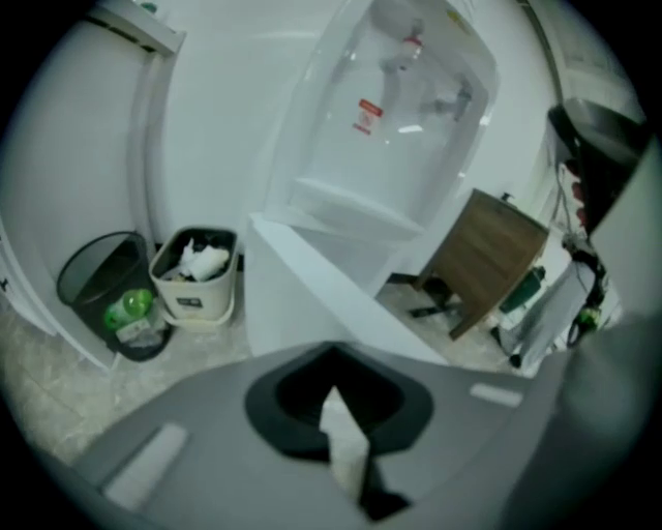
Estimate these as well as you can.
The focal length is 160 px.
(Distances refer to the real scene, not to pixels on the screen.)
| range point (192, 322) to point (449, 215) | 121.9 cm |
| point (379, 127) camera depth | 16.7 cm |
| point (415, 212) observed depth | 26.1 cm |
